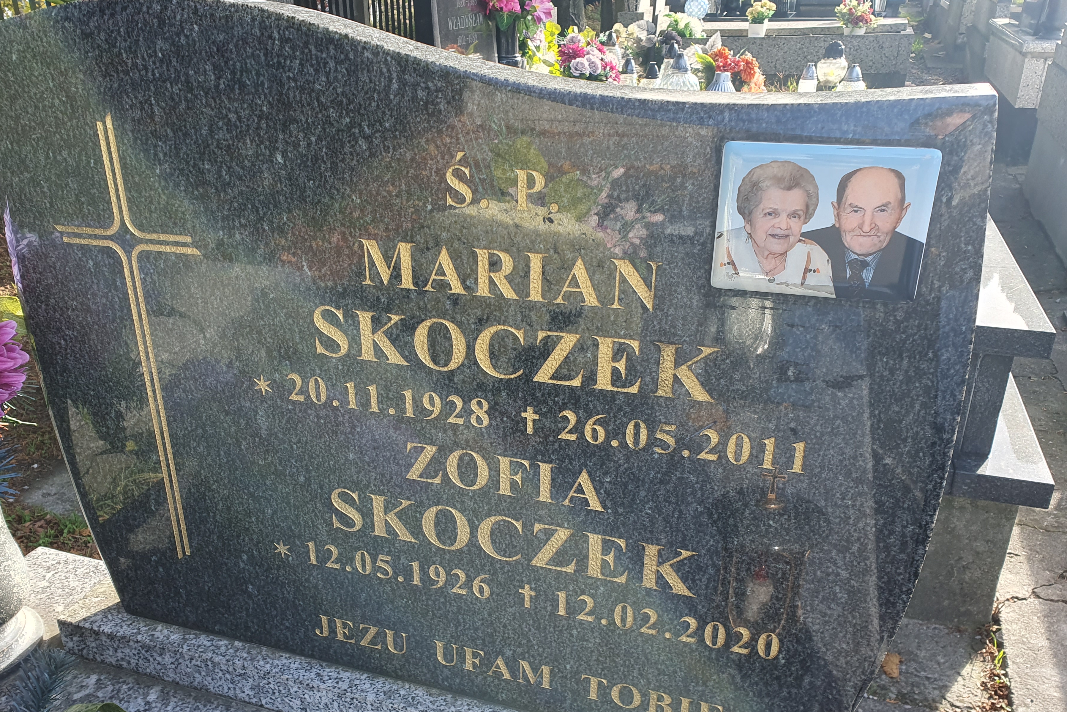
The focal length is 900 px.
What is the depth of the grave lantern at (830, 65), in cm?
415.0
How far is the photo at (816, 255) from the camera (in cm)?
67.5
